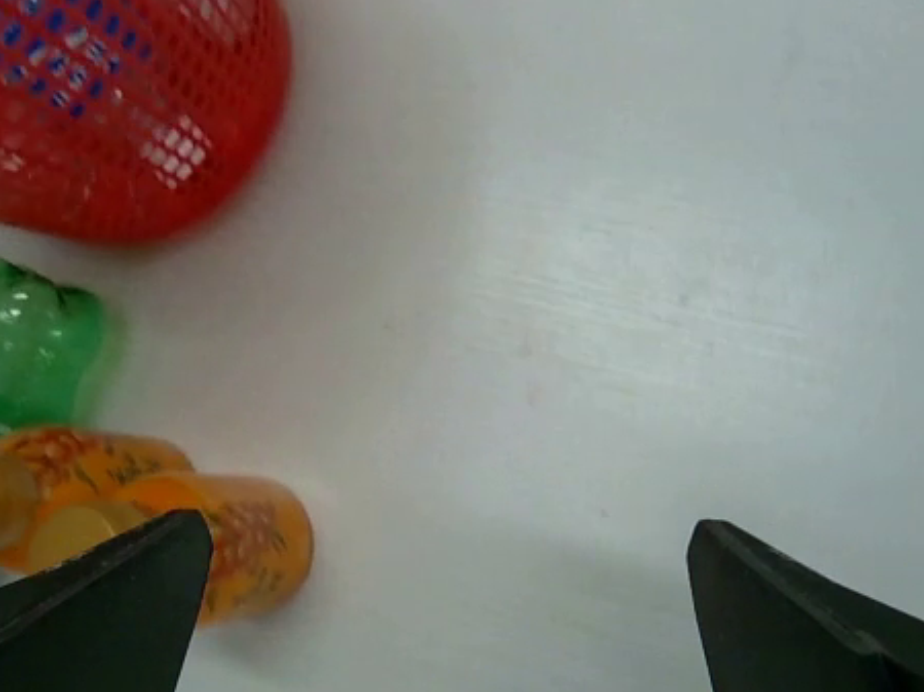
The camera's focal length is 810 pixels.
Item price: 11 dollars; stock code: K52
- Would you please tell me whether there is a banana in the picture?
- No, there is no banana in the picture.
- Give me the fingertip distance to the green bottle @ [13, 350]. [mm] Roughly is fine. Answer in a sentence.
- The distance from the fingertips to the green bottle @ [13, 350] is 309mm.
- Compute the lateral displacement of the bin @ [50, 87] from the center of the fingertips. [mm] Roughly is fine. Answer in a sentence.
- Lining my fingers up with the bin @ [50, 87] takes a sideways move of 142mm to the left.
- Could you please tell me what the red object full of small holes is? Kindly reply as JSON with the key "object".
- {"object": "basket"}
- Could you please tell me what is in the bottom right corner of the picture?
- It is a black finger of the gripper.
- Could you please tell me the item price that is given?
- The item price is 11 dollars.
